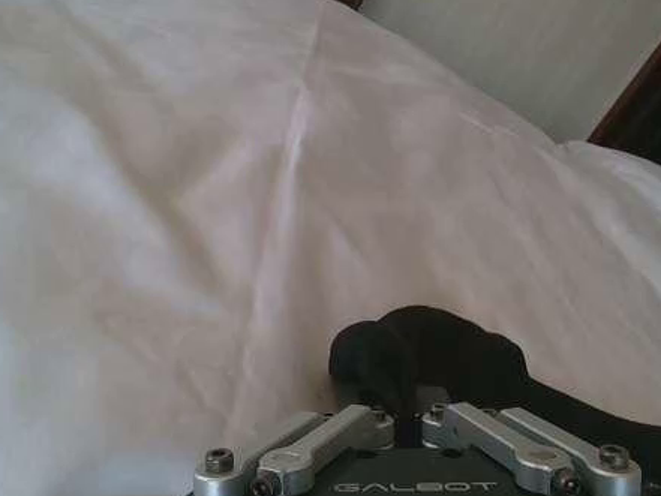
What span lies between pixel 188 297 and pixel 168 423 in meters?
0.053

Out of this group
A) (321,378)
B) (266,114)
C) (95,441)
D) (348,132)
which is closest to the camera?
(95,441)

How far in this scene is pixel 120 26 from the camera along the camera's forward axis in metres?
0.425

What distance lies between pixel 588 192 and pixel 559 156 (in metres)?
0.275

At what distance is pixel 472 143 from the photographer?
65.5 centimetres

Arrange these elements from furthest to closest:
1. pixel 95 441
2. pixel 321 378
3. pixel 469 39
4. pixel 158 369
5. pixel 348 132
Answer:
pixel 469 39 > pixel 348 132 > pixel 321 378 > pixel 158 369 > pixel 95 441

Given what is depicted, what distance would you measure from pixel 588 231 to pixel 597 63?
299.0 centimetres

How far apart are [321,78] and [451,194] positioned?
157mm

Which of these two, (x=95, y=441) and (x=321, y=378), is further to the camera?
(x=321, y=378)

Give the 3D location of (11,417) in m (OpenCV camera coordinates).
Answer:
(-0.075, 0.040, 0.143)

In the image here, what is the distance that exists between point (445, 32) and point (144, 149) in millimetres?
3094

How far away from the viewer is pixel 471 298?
327 mm

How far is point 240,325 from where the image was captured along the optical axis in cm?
20.2

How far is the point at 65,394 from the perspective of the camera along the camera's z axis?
0.153 metres

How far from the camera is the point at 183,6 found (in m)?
0.524

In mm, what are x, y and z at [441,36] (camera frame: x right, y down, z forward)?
(586, -1110, 3096)

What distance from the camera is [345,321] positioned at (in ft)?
0.769

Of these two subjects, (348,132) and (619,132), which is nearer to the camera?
(348,132)

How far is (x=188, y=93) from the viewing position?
1.210 ft

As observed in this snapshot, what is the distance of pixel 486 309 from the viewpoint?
0.325 metres

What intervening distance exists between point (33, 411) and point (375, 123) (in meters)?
0.405

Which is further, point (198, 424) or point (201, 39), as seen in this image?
point (201, 39)

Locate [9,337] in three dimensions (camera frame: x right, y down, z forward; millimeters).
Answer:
(-85, 24, 161)
